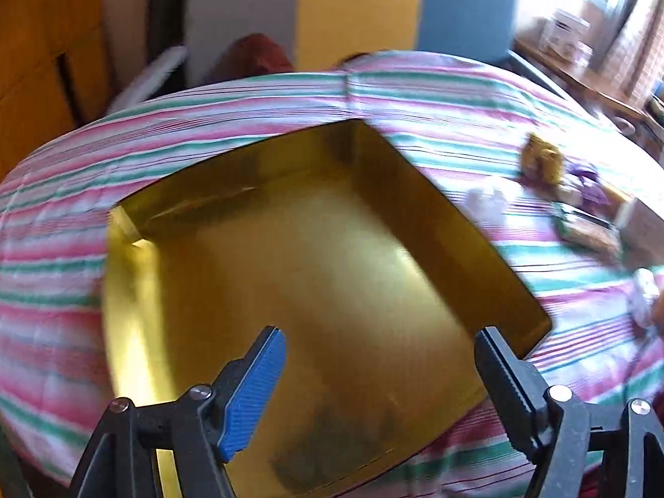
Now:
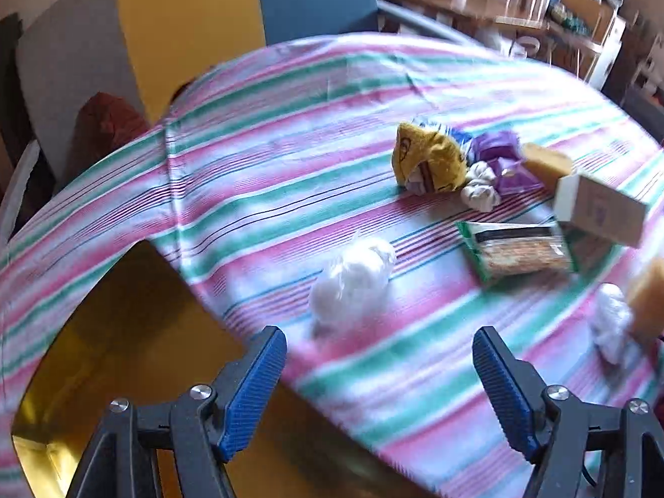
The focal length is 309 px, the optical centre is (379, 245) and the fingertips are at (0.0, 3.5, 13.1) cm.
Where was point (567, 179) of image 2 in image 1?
[627, 203]
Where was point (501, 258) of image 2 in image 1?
[578, 226]
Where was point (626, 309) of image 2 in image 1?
[655, 294]
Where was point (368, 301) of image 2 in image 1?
[495, 215]
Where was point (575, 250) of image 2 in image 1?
[625, 248]
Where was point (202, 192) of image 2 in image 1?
[379, 123]
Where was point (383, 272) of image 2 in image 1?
[503, 207]
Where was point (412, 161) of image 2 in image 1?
[532, 155]
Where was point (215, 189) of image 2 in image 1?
[390, 125]
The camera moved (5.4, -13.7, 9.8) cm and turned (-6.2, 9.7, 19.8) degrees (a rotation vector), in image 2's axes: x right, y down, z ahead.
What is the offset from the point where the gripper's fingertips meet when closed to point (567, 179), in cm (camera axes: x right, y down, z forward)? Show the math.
Match in image 1: (627, 203)
Lens distortion: too large to triangulate
Depth ≈ 26.9 cm
Right of the camera ≈ 19.3 cm
Down from the camera ≈ -6.7 cm
Offset = (right, down, depth) - fingertips = (19.3, -6.7, 26.9) - (0.0, 3.5, 13.1) = (19.3, -10.2, 13.8) cm
Between the fingers? no
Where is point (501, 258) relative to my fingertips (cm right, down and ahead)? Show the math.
Match in image 1: (578, 226)
Lens distortion: too large to triangulate
Depth ≈ 24.2 cm
Right of the camera ≈ 10.1 cm
Down from the camera ≈ 1.1 cm
Offset = (right, down, depth) - fingertips = (10.1, 1.1, 24.2) - (0.0, 3.5, 13.1) = (10.1, -2.4, 11.1) cm
Between the fingers? no
